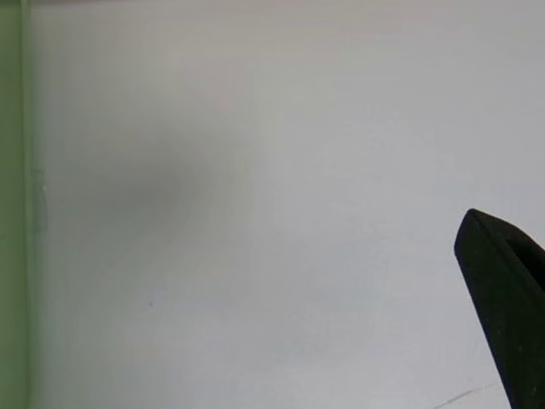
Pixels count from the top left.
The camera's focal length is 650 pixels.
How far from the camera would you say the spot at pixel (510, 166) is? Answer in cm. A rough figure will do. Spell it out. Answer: thirty-four centimetres
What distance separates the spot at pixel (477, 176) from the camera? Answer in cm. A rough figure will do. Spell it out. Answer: thirty-three centimetres
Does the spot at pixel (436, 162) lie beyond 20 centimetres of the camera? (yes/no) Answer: yes
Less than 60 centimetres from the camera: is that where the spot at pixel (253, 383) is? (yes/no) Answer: yes
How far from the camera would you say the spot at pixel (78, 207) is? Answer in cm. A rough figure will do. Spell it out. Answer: thirty-one centimetres
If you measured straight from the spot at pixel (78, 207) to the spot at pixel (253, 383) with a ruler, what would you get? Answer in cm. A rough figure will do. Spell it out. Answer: twelve centimetres
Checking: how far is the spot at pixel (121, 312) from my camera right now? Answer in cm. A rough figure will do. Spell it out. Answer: thirty-one centimetres
